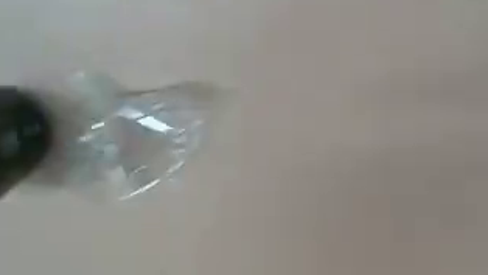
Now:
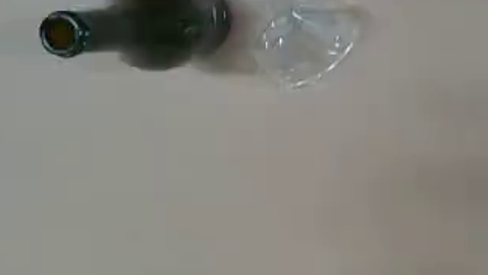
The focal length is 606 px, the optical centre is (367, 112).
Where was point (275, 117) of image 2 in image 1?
[130, 228]
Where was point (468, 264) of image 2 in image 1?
out of view
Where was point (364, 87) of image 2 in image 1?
[228, 176]
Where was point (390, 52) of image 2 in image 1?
[250, 129]
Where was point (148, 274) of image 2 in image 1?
out of view
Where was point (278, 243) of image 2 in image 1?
out of view
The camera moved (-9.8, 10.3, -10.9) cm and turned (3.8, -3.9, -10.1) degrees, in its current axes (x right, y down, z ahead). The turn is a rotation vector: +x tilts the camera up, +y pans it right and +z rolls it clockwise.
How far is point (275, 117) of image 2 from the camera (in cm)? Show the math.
Same point in image 1: (130, 228)
Lens distortion: small
With the camera's turn undone = (130, 228) rotated by (-3.8, 3.9, 10.1) degrees = (154, 227)
Shift in x = 154 - 275 = -121 px
Pixels from centre = 154 - 367 = -213 px
Depth = (focal length * move right - pixels from centre * move ahead) / shift = (606 * (-9.8) - (-213) * (-10.9)) / (-121) = (-5938.8 - 2321.7) / (-121) = -8260.5 / (-121) = 68.3 cm
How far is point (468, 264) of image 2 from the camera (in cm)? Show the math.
Same point in image 1: out of view, so can't triangulate
Depth by eye ≈ 70.6 cm
